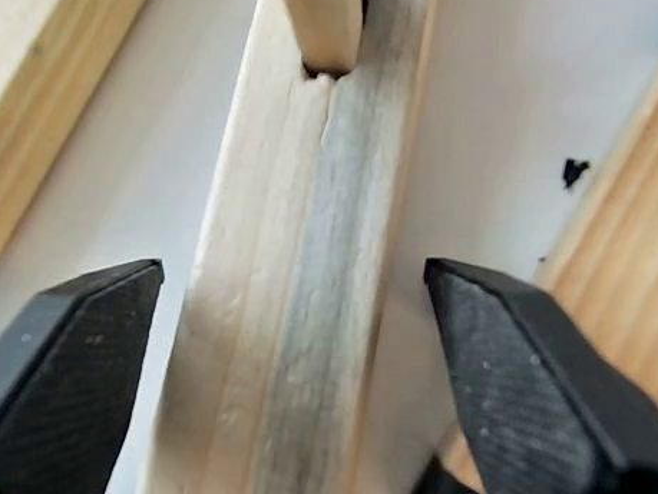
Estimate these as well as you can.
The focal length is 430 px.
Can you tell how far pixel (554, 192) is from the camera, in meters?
0.104 m.
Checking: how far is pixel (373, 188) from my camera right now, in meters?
0.092 m.
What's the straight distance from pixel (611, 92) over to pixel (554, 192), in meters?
0.028 m.
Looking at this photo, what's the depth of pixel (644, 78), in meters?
0.107 m.
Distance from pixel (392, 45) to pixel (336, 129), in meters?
0.022 m.
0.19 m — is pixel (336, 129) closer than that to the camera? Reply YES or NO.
YES.
